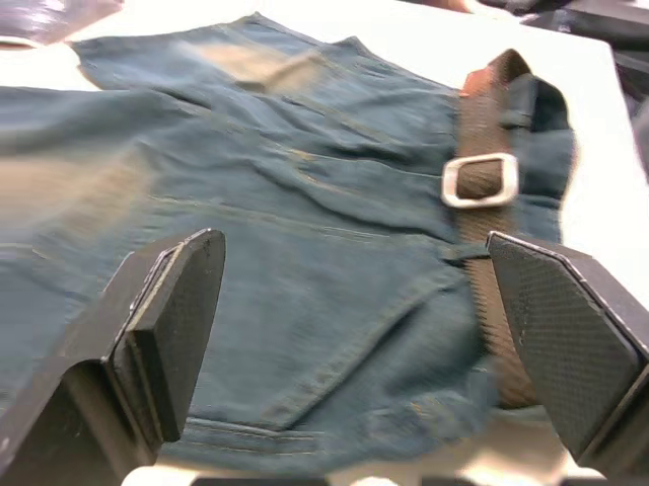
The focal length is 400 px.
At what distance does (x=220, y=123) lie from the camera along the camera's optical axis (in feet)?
1.200

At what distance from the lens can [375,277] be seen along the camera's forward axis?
24.6cm

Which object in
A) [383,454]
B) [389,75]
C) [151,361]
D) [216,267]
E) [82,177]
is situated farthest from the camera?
[389,75]

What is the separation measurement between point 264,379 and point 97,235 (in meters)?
0.160

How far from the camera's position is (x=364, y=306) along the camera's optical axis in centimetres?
23.0

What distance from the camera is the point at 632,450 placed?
0.062m

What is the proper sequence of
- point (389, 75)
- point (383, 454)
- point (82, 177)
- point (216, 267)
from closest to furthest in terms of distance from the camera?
point (216, 267) → point (383, 454) → point (82, 177) → point (389, 75)

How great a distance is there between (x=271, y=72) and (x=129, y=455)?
0.447m

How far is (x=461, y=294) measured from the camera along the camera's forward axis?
223mm

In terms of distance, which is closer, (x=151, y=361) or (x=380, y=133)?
(x=151, y=361)

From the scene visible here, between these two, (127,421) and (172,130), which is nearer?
(127,421)

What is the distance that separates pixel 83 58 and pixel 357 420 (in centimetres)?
48.1

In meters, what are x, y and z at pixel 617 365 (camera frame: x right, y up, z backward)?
(0.046, -0.019, -0.061)

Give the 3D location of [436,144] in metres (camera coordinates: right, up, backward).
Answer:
(0.095, 0.083, -0.332)

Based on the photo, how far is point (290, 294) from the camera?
0.239 metres

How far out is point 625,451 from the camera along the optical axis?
6.3 centimetres

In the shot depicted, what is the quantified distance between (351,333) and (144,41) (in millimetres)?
459

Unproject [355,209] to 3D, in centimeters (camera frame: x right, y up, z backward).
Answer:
(2.3, 2.4, -28.4)

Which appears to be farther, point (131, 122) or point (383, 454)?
point (131, 122)

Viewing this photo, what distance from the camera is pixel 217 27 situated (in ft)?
1.708

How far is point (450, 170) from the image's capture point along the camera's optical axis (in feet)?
0.947

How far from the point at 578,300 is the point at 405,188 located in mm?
238

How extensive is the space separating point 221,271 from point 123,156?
0.267 meters
